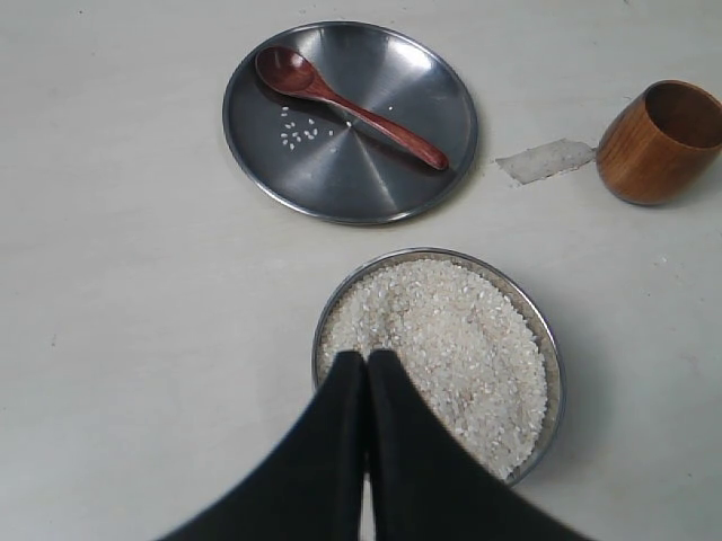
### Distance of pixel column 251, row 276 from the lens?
37.8 centimetres

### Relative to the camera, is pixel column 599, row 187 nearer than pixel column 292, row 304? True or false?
False

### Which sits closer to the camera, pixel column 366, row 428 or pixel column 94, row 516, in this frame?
Pixel column 366, row 428

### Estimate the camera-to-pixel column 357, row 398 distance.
9.4 centimetres

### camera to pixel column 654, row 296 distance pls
41.4 centimetres

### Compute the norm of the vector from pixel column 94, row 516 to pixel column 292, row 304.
16.1 centimetres

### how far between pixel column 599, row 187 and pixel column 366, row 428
42.0 centimetres

